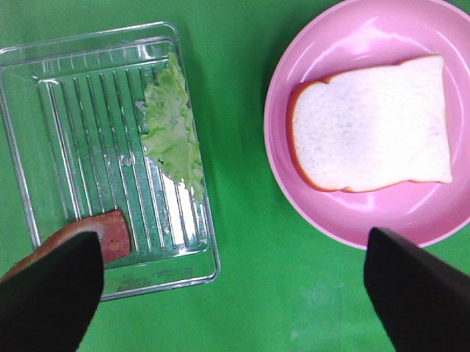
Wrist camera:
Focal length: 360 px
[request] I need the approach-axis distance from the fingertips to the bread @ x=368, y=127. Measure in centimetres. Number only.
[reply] 18.3
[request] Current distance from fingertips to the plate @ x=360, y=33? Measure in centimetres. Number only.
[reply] 25.5
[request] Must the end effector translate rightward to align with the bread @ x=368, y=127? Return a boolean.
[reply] true
